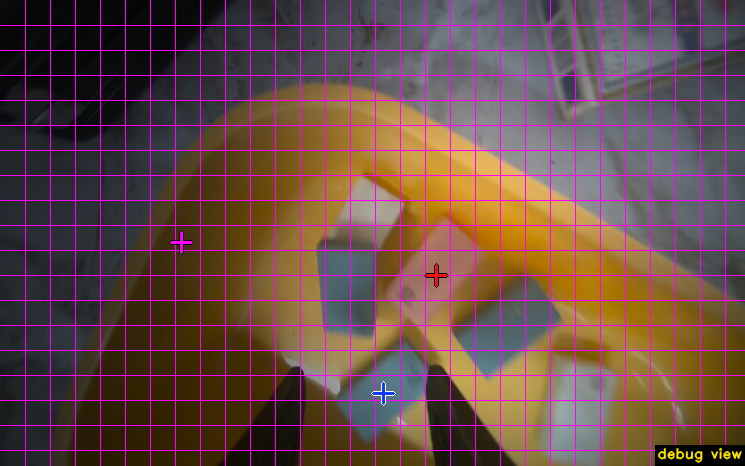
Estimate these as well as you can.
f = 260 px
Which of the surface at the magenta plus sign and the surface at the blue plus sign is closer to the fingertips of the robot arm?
surface at the blue plus sign
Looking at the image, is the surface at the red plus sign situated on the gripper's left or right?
right
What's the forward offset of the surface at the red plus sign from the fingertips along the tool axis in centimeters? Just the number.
3.5
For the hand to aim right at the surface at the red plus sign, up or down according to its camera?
up
